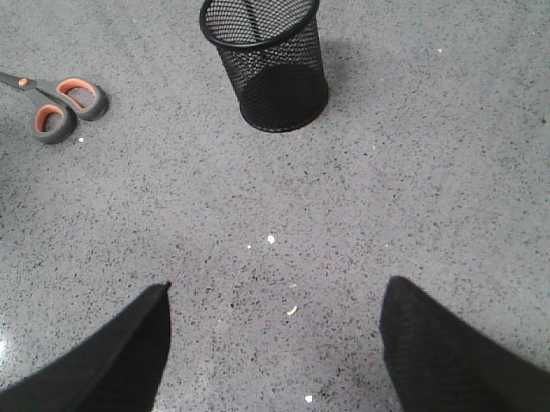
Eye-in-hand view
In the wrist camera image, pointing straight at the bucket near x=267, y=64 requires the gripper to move up.
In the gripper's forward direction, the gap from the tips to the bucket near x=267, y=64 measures 8in.
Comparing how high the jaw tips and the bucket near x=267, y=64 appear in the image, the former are lower.
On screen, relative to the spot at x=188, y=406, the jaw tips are higher.
